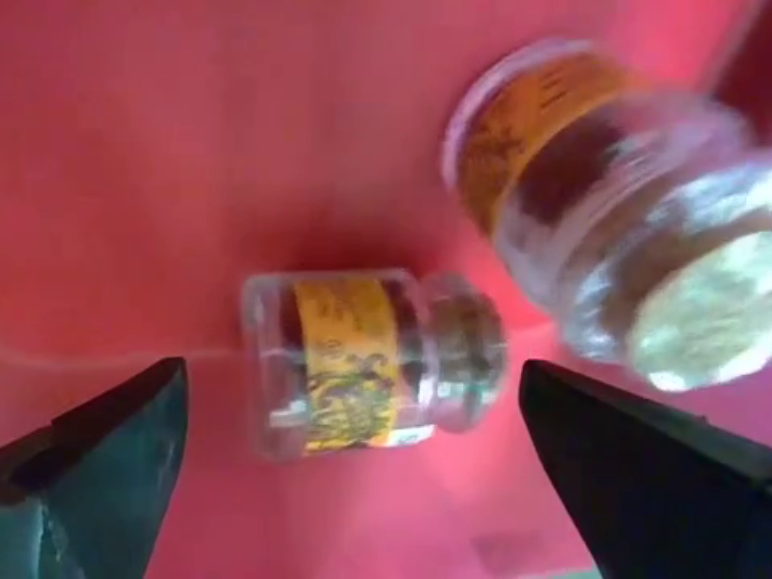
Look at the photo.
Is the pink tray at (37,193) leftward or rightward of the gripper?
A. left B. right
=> A.
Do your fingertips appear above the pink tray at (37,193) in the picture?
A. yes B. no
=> B.
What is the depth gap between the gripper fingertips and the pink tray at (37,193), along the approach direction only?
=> 7 mm
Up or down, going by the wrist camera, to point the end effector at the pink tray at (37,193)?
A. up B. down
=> A.
